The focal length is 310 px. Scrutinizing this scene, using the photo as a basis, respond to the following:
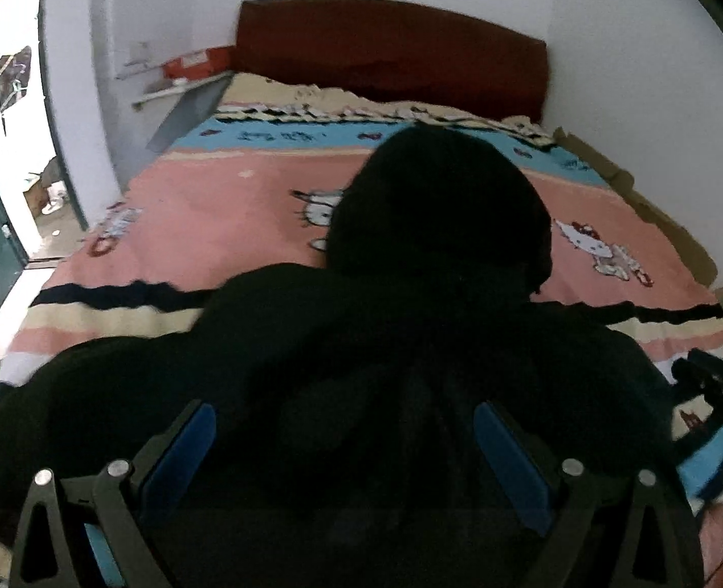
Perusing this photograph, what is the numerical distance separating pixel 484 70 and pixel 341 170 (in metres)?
1.098

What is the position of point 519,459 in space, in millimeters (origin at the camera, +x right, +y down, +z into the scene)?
(46, 47, 72)

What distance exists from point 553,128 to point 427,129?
53.42 inches

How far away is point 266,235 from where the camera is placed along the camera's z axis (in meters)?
0.417

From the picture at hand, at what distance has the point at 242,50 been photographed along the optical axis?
0.988 m

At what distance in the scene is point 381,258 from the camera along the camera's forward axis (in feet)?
0.997

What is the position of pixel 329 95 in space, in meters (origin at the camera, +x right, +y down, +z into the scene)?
(-0.119, -0.810, 1.084)

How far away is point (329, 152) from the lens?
72.0 centimetres

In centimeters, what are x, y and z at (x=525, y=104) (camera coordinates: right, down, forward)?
(82.9, -95.4, 119.1)

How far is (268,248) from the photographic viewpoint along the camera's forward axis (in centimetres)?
39.5

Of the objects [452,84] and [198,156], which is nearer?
[198,156]

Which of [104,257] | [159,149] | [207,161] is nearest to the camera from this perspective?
[104,257]

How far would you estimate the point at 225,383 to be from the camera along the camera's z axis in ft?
0.632

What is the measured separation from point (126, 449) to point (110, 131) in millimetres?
1138

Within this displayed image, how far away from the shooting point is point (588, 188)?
797 mm

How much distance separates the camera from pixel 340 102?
1.066 m

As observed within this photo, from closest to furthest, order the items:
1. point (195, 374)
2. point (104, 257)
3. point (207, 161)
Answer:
1. point (195, 374)
2. point (104, 257)
3. point (207, 161)

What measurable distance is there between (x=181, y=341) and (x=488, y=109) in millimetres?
1556

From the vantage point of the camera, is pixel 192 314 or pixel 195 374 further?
pixel 192 314

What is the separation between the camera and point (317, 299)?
0.860 ft

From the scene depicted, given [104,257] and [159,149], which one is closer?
[104,257]

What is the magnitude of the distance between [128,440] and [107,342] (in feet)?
0.342

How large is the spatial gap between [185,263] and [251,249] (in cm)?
8.8
